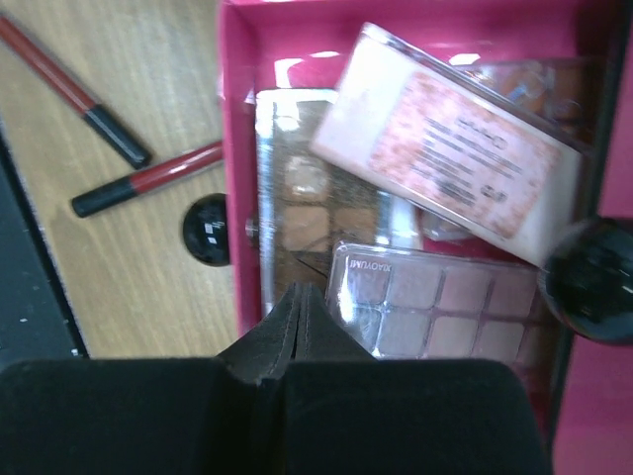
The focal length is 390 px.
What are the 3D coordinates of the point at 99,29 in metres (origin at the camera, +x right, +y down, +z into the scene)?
(-0.121, -0.116, 0.211)

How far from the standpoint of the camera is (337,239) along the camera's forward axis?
157mm

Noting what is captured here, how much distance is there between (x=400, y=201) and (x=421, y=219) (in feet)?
0.038

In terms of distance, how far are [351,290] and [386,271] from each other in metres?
0.015

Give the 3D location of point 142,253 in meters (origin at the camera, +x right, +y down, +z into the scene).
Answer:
(-0.109, 0.009, 0.240)

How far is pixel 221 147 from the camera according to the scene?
220 millimetres

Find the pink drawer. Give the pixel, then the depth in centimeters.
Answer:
(238,148), 13.7 centimeters

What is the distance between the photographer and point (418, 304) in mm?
150

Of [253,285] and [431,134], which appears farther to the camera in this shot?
[253,285]

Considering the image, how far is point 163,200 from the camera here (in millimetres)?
233

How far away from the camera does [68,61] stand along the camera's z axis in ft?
0.702

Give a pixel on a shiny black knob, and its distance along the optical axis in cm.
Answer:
(206, 231), 15.3 cm

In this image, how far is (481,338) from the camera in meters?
0.154

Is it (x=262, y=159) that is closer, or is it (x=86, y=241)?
(x=262, y=159)

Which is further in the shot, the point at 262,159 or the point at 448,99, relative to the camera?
the point at 262,159

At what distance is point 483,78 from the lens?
0.456ft

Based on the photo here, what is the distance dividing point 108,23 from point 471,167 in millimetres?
208

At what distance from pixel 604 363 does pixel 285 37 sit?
0.155 metres

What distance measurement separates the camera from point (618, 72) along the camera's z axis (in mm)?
106
